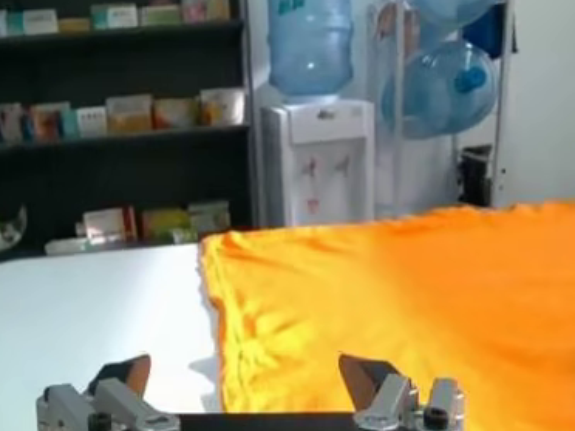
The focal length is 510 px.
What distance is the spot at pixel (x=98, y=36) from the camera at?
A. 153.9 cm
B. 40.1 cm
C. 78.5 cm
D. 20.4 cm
A. 153.9 cm
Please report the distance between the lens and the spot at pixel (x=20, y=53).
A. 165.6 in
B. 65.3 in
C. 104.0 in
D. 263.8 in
B. 65.3 in
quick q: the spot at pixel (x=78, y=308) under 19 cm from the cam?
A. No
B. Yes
A. No
